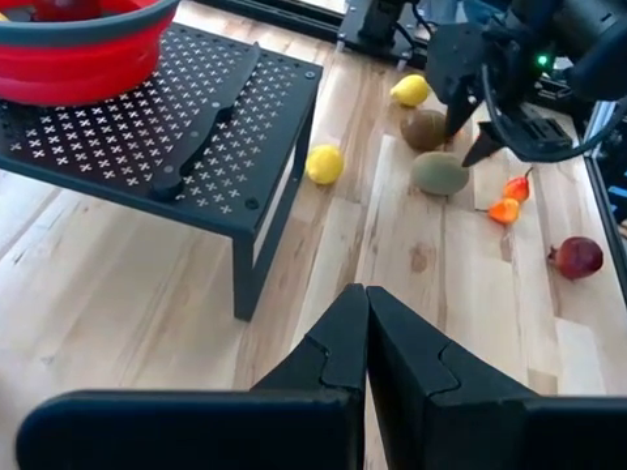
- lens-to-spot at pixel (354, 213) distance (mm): 485
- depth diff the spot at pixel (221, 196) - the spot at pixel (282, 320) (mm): -101
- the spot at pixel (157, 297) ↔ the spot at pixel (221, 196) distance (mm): 145
